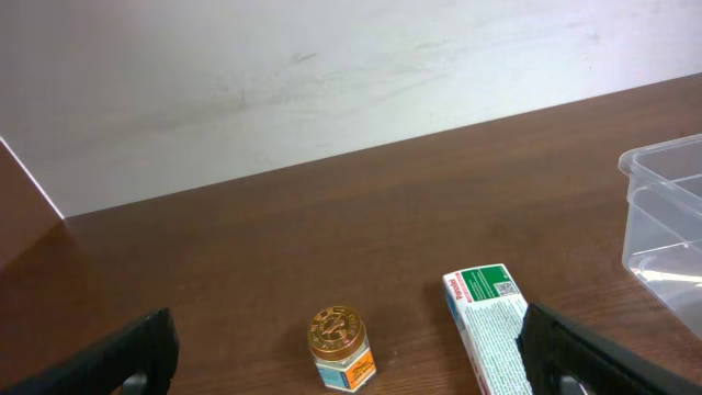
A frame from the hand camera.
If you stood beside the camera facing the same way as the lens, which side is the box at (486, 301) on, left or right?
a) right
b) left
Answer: a)
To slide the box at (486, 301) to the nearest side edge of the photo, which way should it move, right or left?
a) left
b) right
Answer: b)
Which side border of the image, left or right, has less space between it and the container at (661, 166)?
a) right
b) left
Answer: a)
